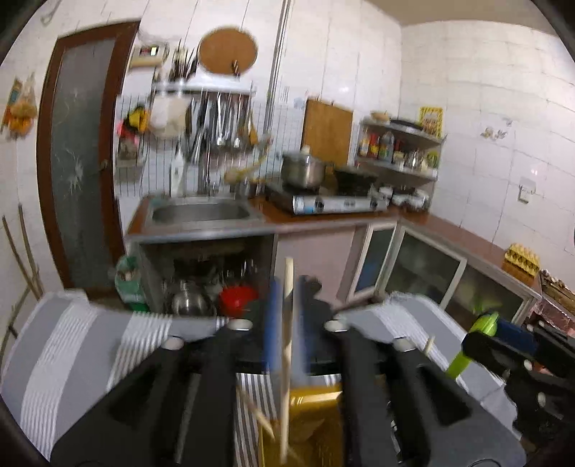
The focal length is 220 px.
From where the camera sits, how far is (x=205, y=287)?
1189mm

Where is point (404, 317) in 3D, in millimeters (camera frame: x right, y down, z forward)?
(285, 214, 453)

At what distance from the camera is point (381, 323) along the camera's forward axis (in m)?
0.434

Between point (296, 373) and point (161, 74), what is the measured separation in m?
1.385

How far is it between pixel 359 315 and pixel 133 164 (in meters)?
1.115

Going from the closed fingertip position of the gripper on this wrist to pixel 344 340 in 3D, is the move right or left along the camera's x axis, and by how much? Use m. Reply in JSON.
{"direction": "right", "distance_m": 0.020}

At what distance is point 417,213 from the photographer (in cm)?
152.8

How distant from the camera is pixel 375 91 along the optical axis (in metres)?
1.558

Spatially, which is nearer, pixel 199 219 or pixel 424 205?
pixel 199 219

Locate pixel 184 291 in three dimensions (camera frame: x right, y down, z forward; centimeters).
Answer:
(-55.3, 33.8, 107.8)

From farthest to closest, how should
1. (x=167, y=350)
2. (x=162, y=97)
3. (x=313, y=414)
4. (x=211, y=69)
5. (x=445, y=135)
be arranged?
(x=445, y=135) → (x=211, y=69) → (x=162, y=97) → (x=313, y=414) → (x=167, y=350)

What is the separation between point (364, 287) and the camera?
1.461 metres

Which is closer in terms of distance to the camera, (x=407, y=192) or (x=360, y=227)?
(x=360, y=227)

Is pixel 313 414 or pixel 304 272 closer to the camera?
pixel 313 414

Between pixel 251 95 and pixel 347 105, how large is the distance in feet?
2.602

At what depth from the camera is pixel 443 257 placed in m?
1.079

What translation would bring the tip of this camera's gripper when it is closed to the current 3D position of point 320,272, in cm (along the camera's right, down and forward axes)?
(19.5, 21.5, 113.4)

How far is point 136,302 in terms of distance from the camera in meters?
0.863

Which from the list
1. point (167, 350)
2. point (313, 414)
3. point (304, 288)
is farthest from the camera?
point (313, 414)

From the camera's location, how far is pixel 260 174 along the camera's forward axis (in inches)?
54.59

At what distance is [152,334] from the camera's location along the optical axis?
0.315 meters

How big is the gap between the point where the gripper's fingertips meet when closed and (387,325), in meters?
0.413

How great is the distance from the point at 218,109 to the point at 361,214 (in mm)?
989

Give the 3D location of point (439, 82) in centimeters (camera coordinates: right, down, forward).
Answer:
(134.9, -130.1, 128.9)

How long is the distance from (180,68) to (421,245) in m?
1.771

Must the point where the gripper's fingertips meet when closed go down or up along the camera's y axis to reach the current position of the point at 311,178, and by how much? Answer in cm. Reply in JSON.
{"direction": "up", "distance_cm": 29.5}

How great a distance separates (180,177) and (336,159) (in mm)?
1103
